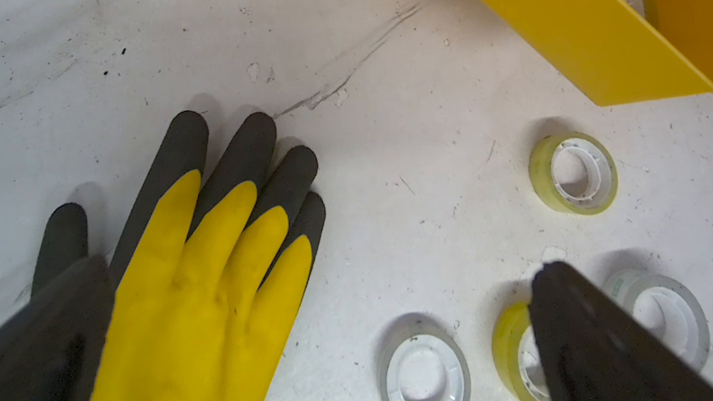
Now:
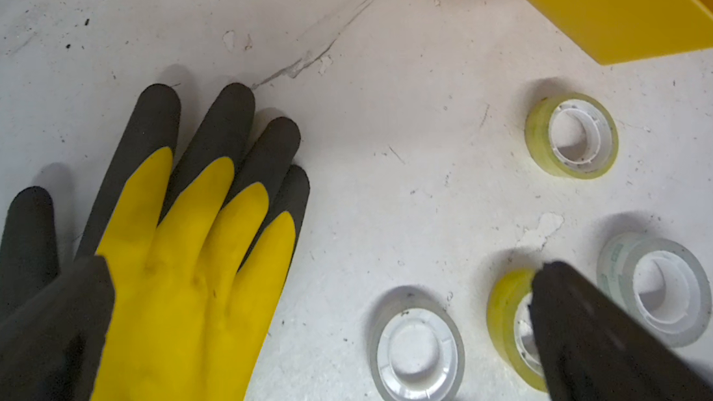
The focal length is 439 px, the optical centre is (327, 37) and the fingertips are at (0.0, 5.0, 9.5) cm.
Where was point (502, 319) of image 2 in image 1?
[507, 349]
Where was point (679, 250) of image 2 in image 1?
[678, 288]
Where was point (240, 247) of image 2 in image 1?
[261, 267]
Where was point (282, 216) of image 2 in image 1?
[300, 239]
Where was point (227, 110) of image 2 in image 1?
[251, 137]
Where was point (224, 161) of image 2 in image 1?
[248, 185]
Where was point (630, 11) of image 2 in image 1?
[621, 58]
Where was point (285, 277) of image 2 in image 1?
[301, 298]
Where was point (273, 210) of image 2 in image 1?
[292, 234]
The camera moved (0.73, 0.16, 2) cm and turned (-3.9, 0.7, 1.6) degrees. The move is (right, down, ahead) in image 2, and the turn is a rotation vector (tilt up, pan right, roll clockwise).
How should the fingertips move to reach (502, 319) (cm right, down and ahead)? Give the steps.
In image 1: (507, 349)
Lens distortion: small, but non-square pixels can throw off triangulation
Depth ≈ 21.3 cm
Right of the camera ≈ 8.5 cm
Down from the camera ≈ 12.9 cm
Offset = (right, down, depth) - fingertips = (8.5, 12.9, 21.3) - (0.0, 5.0, 9.5) = (8.5, 7.9, 11.8) cm
Between the fingers? no
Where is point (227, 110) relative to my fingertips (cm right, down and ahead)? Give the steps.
In image 1: (251, 137)
Lens distortion: small
With the camera's turn undone = (251, 137) rotated by (3.9, -0.7, -1.6) degrees = (249, 108)
Shift in x = 249 - 227 = 22 px
Pixels from centre = 249 - 327 = -78 px
Depth = (focal length * move right - pixels from centre * move ahead) / shift = (439 * 0.73 - (-78) * 2) / 22 = (320.47 - (-156)) / 22 = 476.47 / 22 = 21.7 cm
Right of the camera ≈ -4.9 cm
Down from the camera ≈ 3.3 cm
Offset = (right, down, depth) - fingertips = (-4.9, 3.3, 21.7) - (0.0, 5.0, 9.5) = (-4.9, -1.7, 12.2) cm
Between the fingers? no
